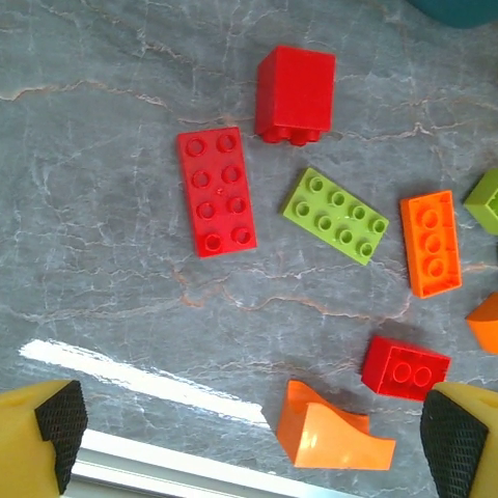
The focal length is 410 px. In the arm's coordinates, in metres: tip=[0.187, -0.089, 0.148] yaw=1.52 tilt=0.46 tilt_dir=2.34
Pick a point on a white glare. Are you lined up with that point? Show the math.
White glare: at (129, 376)
Spot straight below the gripper: (174, 285)
Offset right in the image ≈ -0.027 m
Offset up in the image ≈ -0.049 m
Image right, in the arm's axes = (cos(yaw), sin(yaw)) = (cos(1.52), sin(1.52)) = (0.051, 0.999)
Image up, in the arm's axes = (-sin(yaw), cos(yaw)) = (-0.999, 0.051)
Move = offset right × image right + offset up × image up = -0.027 × (0.051, 0.999) + (-0.049) × (-0.999, 0.051) = (0.048, -0.029) m
Target = tip + move = (0.187, -0.089) + (0.048, -0.029) = (0.235, -0.118) m
Length of the move = √(0.048² + (-0.029)²) = 0.056 m
Lined up (within 0.02 m)? 0.056 ≥ 0.02, so no
